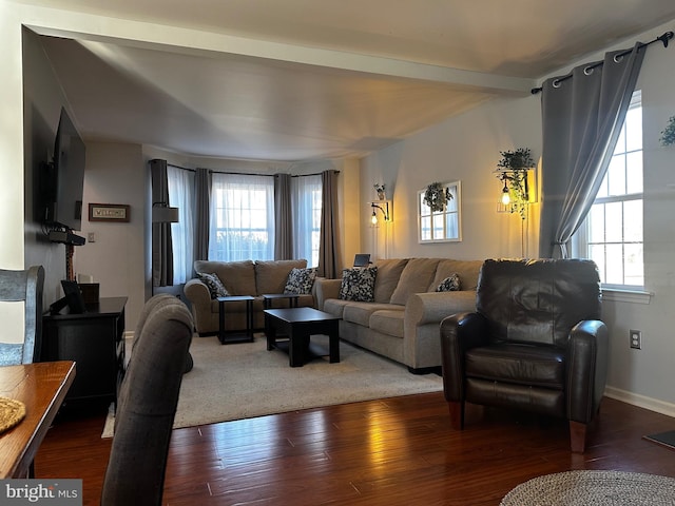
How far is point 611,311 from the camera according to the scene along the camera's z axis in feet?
11.0

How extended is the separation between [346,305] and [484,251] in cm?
156

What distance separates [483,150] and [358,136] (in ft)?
5.74

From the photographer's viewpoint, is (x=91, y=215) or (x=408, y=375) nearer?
(x=408, y=375)

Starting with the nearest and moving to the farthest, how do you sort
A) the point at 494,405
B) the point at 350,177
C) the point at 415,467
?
1. the point at 415,467
2. the point at 494,405
3. the point at 350,177

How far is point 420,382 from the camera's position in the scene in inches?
146

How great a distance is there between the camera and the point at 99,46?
3.19 meters

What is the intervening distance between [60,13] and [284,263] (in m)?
4.44

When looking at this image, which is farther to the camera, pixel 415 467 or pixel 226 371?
pixel 226 371

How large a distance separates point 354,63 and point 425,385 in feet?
8.00

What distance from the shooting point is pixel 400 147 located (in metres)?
6.04

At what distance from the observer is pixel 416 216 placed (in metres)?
5.71

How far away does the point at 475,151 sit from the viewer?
467 cm

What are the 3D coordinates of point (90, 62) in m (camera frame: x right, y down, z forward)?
(-1.81, -1.39, 3.47)

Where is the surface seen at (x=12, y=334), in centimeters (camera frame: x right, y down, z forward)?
(-191, 48, 279)

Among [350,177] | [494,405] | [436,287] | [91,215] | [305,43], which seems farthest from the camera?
[350,177]

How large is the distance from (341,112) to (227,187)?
9.34ft

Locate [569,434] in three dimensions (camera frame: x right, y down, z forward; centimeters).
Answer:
(130, 102, 266)

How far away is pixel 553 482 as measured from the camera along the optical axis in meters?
2.11

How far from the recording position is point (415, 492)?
6.73ft

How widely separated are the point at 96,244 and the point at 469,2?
5.01m

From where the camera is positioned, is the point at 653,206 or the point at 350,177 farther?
the point at 350,177

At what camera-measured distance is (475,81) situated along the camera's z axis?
3754mm
